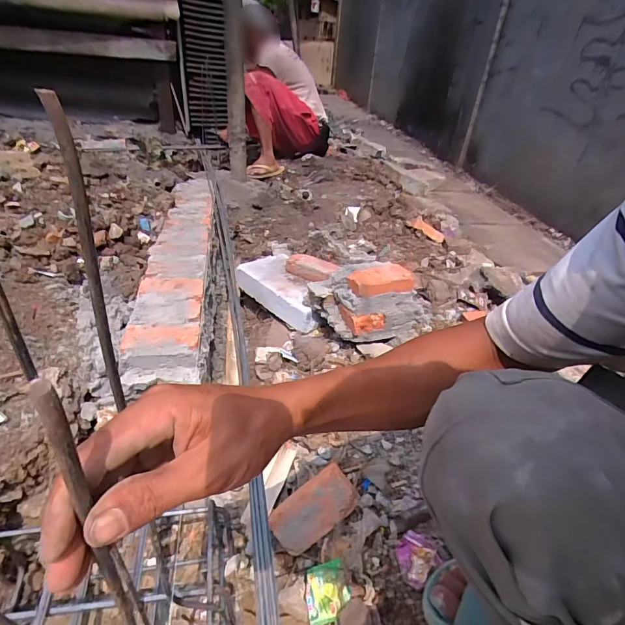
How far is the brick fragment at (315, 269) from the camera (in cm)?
119.2
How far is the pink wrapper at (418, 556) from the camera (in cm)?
60.5
